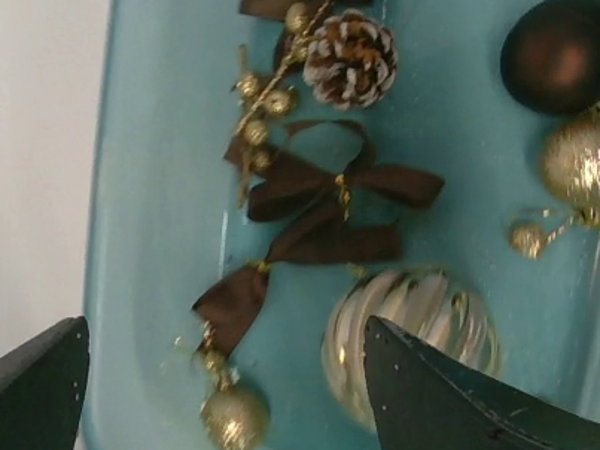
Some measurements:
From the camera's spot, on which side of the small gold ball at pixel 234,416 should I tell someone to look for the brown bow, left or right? right
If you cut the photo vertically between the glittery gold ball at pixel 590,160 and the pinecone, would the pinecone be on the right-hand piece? no
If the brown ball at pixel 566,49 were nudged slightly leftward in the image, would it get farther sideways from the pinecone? no
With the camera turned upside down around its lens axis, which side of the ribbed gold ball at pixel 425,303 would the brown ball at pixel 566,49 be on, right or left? left
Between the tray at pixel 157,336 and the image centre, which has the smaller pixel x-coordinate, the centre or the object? the object
